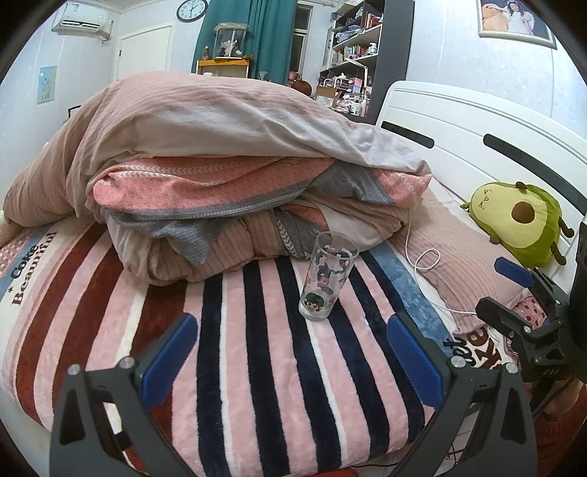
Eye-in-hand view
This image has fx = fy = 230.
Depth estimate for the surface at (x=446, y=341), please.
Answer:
The depth is 12.6 inches.
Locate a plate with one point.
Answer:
I don't see any plate in this image.
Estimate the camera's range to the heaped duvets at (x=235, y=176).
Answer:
14.3 inches.
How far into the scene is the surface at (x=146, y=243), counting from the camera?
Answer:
It's about 11.3 inches away.
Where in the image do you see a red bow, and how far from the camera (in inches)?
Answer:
I don't see any red bow in this image.
